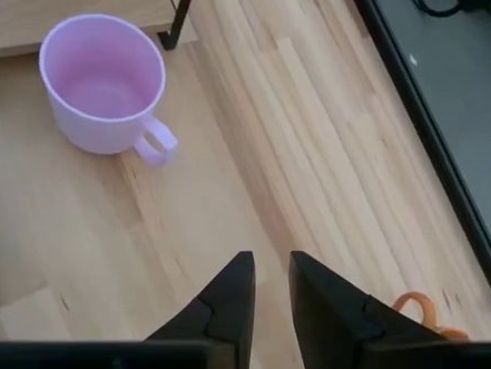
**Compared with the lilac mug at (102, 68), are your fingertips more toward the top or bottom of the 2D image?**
Bottom

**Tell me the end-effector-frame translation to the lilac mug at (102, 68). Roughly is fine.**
Left 13 cm; up 6 cm; forward 24 cm

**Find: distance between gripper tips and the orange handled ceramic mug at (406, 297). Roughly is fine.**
30 cm

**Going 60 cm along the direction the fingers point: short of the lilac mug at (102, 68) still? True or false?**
False

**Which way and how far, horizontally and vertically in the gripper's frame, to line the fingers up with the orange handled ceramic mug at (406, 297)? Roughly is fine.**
Right 15 cm; down 16 cm

